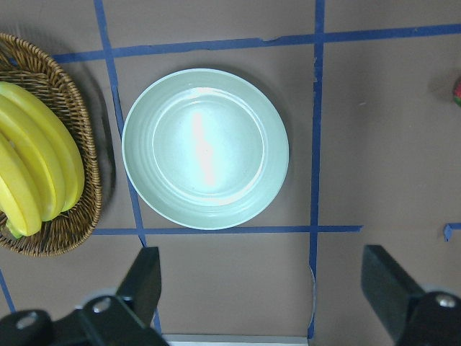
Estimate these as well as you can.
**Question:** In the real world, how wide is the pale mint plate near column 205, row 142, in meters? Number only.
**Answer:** 0.195

